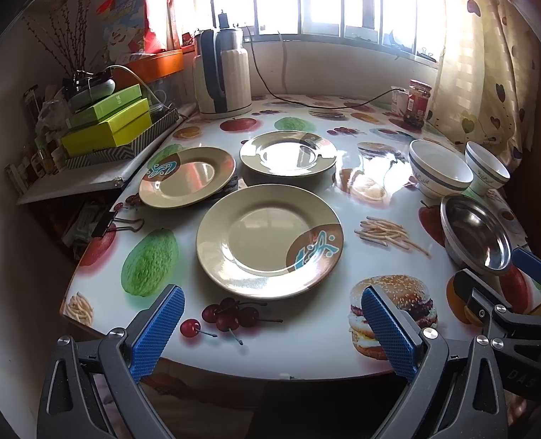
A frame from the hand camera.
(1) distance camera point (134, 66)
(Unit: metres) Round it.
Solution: around 0.41 m
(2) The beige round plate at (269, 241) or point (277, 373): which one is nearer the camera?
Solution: point (277, 373)
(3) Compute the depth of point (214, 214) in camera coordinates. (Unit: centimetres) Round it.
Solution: around 24 cm
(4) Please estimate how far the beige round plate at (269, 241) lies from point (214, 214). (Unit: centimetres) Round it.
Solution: around 7 cm
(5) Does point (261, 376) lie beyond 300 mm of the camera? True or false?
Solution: false
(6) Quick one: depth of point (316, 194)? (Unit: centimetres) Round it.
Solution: around 27 cm
